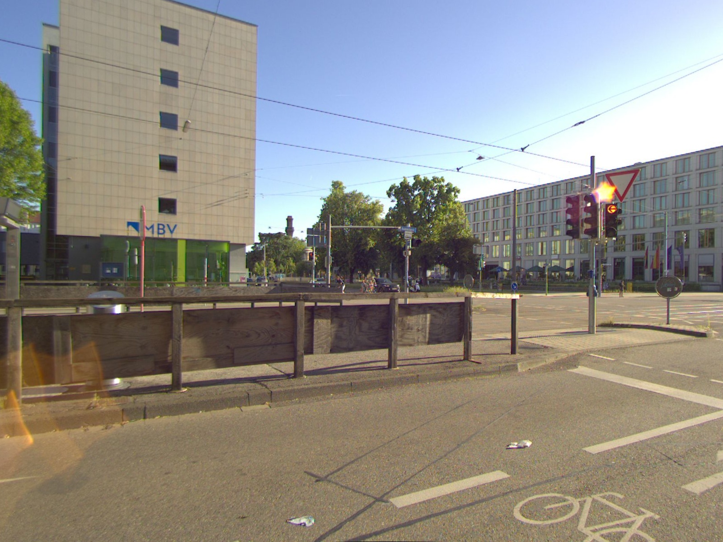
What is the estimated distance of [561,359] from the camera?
25.0ft

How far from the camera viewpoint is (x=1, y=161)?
2669 centimetres

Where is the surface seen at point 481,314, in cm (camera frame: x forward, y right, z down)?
(1648, 453, 156)

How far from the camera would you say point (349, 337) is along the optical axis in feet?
20.3

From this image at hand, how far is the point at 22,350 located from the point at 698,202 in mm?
91092

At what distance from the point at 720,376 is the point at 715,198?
83267 millimetres

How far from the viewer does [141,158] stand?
3605cm

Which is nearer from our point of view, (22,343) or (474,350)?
(22,343)

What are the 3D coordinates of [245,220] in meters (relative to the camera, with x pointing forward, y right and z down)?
(39.58, -10.04, -4.24)

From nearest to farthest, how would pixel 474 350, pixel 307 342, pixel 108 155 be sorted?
pixel 307 342, pixel 474 350, pixel 108 155

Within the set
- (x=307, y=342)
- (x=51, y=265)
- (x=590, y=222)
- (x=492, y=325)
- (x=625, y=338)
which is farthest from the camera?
(x=51, y=265)

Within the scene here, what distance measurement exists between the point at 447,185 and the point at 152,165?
43.5 meters

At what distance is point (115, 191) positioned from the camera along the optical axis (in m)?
35.3

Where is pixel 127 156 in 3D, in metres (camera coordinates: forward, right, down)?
(35.60, -17.98, -8.47)

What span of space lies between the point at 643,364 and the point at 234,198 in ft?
119

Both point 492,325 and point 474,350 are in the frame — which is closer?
point 474,350

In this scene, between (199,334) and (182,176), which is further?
(182,176)

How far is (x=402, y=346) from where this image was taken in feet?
26.9

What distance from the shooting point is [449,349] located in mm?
7913

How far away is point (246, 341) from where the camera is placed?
5.56 metres

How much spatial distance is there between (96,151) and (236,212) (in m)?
10.7

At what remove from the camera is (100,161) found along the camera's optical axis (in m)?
34.9

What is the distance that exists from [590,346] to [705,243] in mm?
81728
